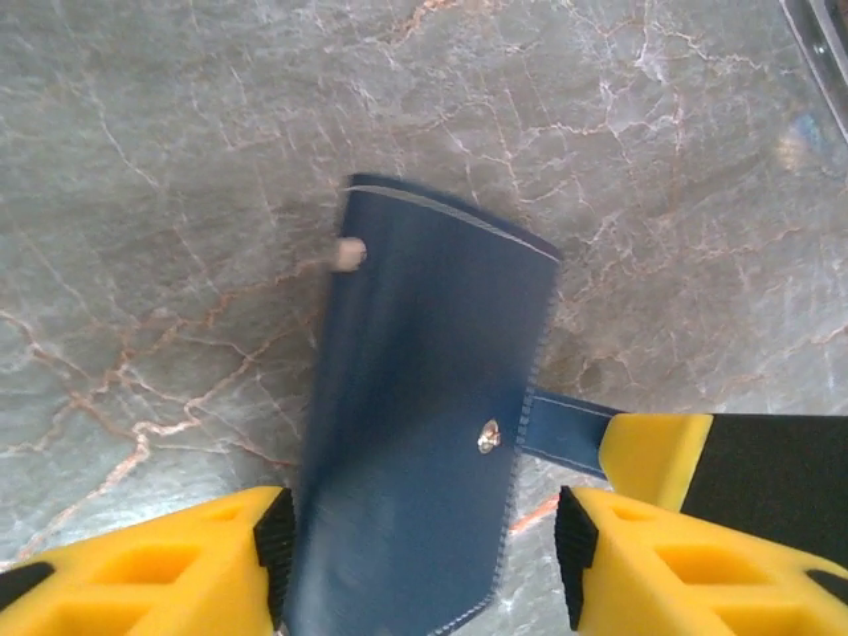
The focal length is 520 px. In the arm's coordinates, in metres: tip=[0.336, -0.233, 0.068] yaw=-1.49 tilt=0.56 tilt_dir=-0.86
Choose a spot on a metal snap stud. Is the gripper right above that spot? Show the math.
Metal snap stud: pixel (490, 436)
Going straight down, the gripper lands at: (378, 467)
Error right in the picture ≈ 0.033 m
Error up in the picture ≈ -0.001 m
Picture right, in the arm's axes = (cos(yaw), sin(yaw)) = (cos(-1.49), sin(-1.49)) = (0.081, -0.997)
Picture up, in the arm's axes = (-sin(yaw), cos(yaw)) = (0.997, 0.081)
Move = error right × picture right + error up × picture up = 0.033 × (0.081, -0.997) + (-0.001) × (0.997, 0.081) = (0.002, -0.033) m
Target = tip + move = (0.336, -0.233) + (0.002, -0.033) = (0.338, -0.266) m
Length of the move = √(0.002² + (-0.033)²) = 0.033 m
Lined up (within 0.02 m)? 0.033 ≥ 0.02, so no
